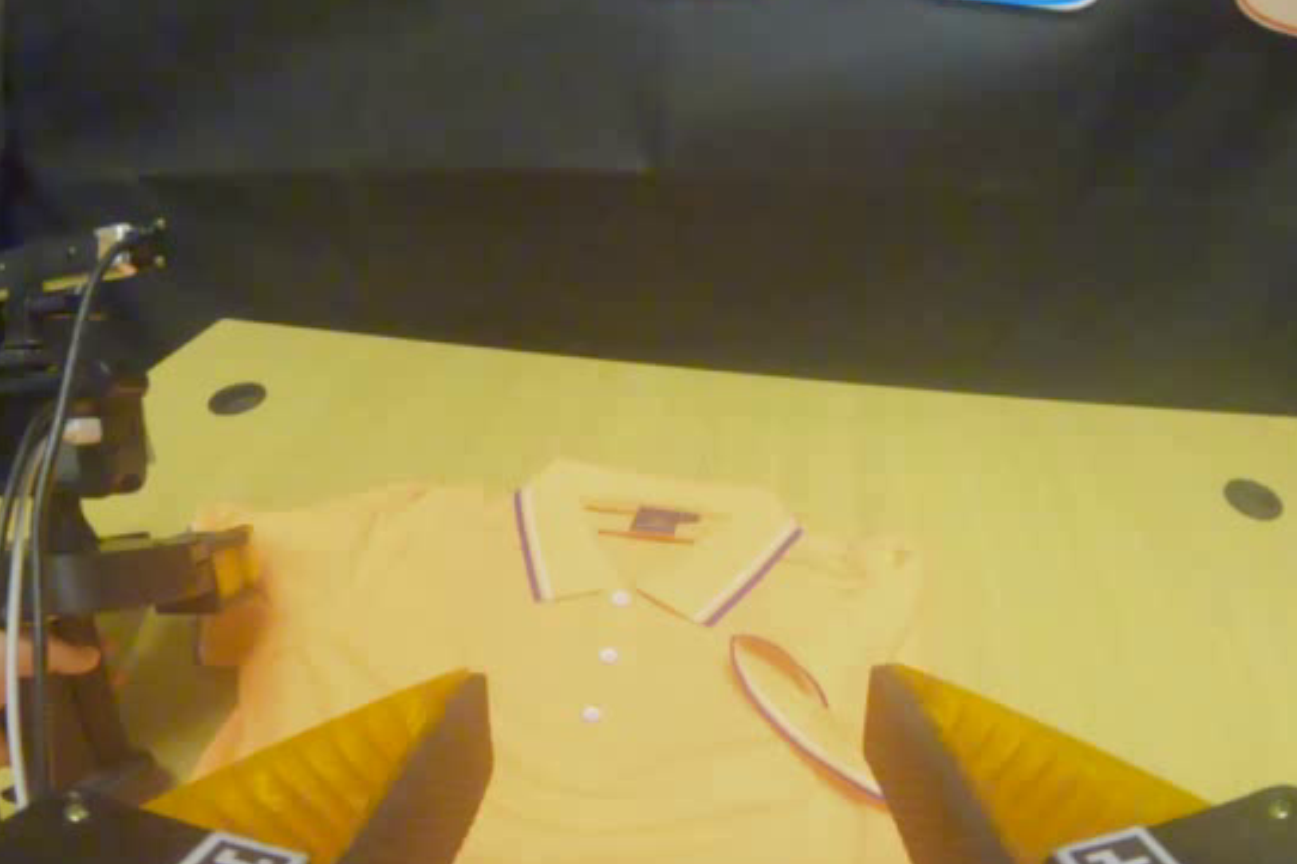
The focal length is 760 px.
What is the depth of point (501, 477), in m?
0.484
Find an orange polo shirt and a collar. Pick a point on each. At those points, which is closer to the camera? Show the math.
Orange polo shirt: at (628, 850), depth: about 24.5 cm
Collar: at (754, 527), depth: about 43.1 cm
Comparison: 24.5 < 43.1
Answer: orange polo shirt
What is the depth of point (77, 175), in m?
0.654
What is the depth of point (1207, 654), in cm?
32.1
